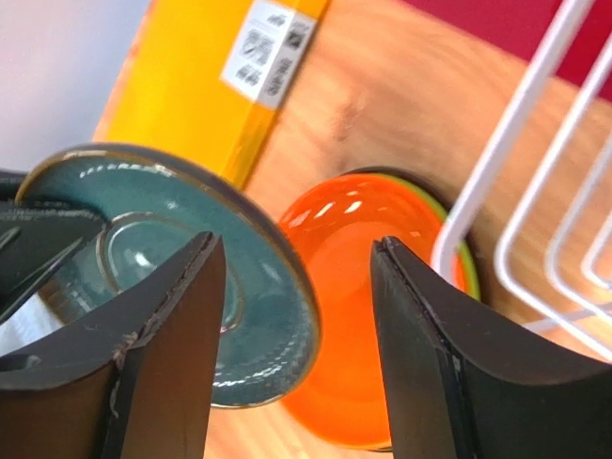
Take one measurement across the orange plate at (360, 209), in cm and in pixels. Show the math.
True size ≈ 15.1 cm
Edge pixels: (312, 430), (371, 174)
Size in the image = √((371 − 312)² + (430 − 174)²) = 263 px
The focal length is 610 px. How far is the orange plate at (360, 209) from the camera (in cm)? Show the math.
Distance = focal length × true size ÷ size in the image = 610 × 15.1 ÷ 263 = 35.0 cm
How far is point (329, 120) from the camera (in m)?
0.42
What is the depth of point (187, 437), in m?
0.10
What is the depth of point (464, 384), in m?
0.06
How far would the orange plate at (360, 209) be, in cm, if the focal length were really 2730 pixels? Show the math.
Distance = focal length × true size ÷ size in the image = 2730 × 15.1 ÷ 263 = 156.7 cm
